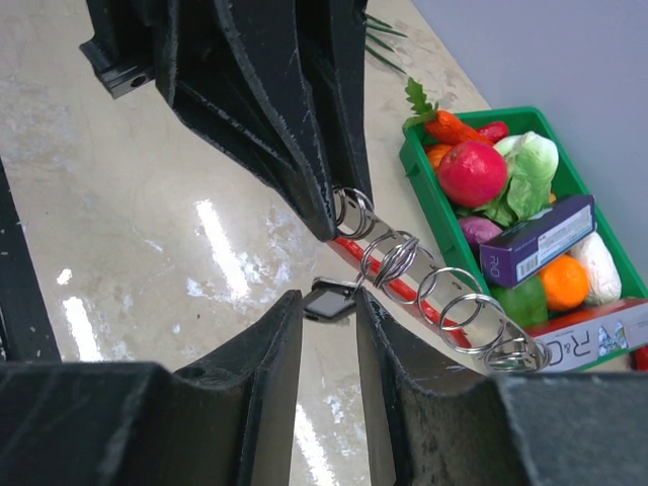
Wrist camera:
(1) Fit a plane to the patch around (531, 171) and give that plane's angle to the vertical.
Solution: 75 deg
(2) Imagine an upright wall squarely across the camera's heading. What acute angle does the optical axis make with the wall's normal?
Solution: 63 deg
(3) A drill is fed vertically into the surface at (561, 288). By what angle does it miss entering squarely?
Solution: 16 deg
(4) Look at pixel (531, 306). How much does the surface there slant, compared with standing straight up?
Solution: 63 deg
